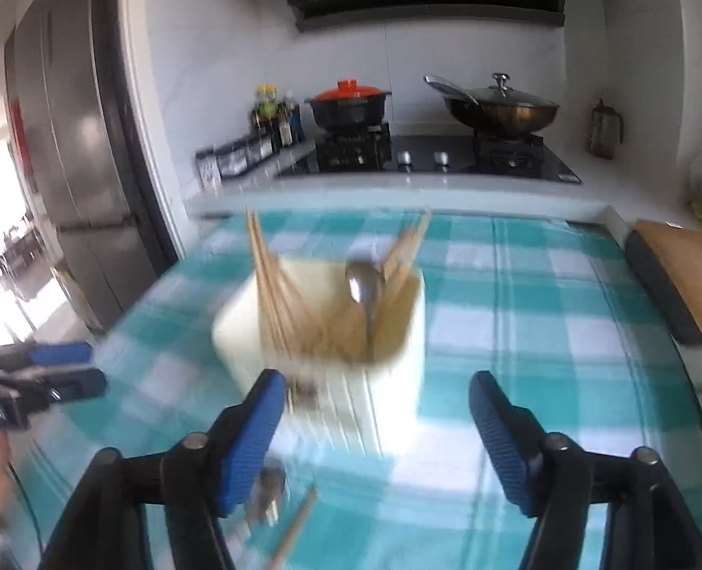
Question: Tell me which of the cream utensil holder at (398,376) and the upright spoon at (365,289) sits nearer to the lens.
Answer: cream utensil holder

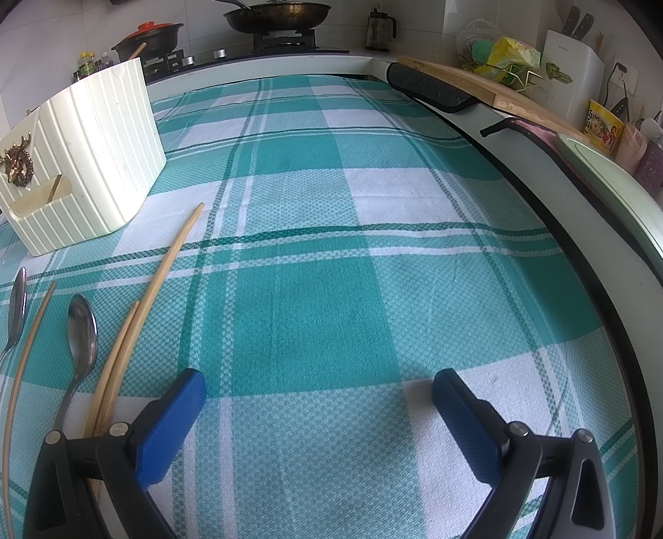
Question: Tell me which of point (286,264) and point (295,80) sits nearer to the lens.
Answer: point (286,264)

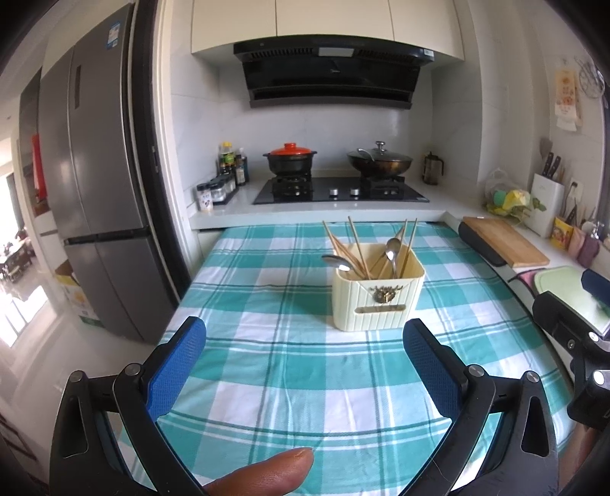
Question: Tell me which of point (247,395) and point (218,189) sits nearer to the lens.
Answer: point (247,395)

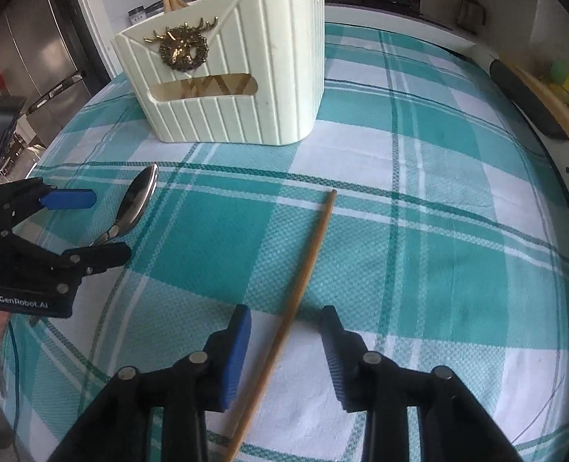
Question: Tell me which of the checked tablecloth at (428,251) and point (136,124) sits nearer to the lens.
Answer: checked tablecloth at (428,251)

